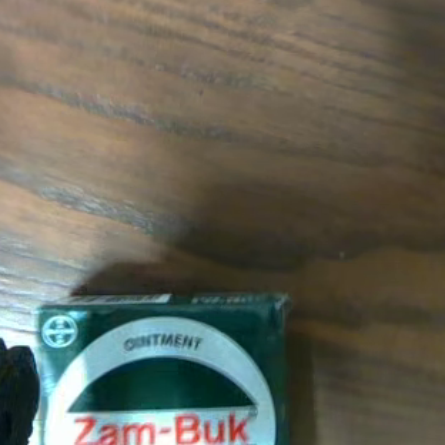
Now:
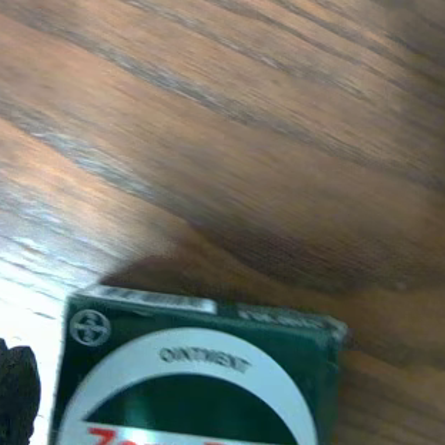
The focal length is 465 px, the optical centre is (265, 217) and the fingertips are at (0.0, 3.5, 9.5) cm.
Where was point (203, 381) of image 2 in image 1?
[164, 361]
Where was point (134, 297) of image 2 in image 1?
[98, 300]
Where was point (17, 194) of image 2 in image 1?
out of view
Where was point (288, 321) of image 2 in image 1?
[235, 299]
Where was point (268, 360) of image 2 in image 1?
[220, 335]
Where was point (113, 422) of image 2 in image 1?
[92, 410]
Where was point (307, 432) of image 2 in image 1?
[263, 392]
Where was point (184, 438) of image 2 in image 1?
[156, 414]
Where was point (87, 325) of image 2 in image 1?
[57, 330]
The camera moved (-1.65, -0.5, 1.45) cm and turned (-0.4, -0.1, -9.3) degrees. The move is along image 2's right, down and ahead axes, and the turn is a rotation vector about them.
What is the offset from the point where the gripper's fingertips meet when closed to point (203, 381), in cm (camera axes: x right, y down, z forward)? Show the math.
In image 1: (164, 361)
Lens distortion: small
With the camera's turn undone = (164, 361) rotated by (0.4, 0.1, 9.3) degrees = (143, 339)
Parallax in x = 143 - 203 = -60 px
Pixels from centre = 143 - 265 = -122 px
Depth = (focal length * move right - pixels from centre * move ahead) / parallax = (465 * (-1.65) - (-122) * 1.45) / (-60) = (-767.25 - (-176.9)) / (-60) = -590.35 / (-60) = 9.8 cm
Right of the camera = (x - centre x) * depth / focal length = (203 - 265) * 9.8 / 465 = -1.3 cm
Down from the camera = (y - centre y) * depth / focal length = (381 - 217) * 9.8 / 465 = 3.5 cm
From the fingertips = (right, down, depth) - fingertips = (-1.3, 3.5, 9.8) - (0.0, 3.5, 9.5) = (-1.3, 0.0, 0.3) cm
Would closing now pinch that exact spot? yes
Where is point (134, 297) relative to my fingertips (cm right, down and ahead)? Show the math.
In image 1: (98, 300)
Lens distortion: small
With the camera's turn undone = (98, 300) rotated by (0.4, 0.1, 9.3) degrees = (88, 269)
Parallax in x = 88 - 134 = -46 px
Pixels from centre = 88 - 265 = -177 px
Depth = (focal length * move right - pixels from centre * move ahead) / parallax = (465 * (-1.65) - (-177) * 1.45) / (-46) = (-767.25 - (-256.65)) / (-46) = -510.6 / (-46) = 11.1 cm
Right of the camera = (x - centre x) * depth / focal length = (134 - 265) * 11.1 / 465 = -3.1 cm
Down from the camera = (y - centre y) * depth / focal length = (297 - 217) * 11.1 / 465 = 1.9 cm
From the fingertips = (right, down, depth) - fingertips = (-3.1, 1.9, 11.1) - (0.0, 3.5, 9.5) = (-3.1, -1.6, 1.6) cm
Would closing now pinch that exact spot? no
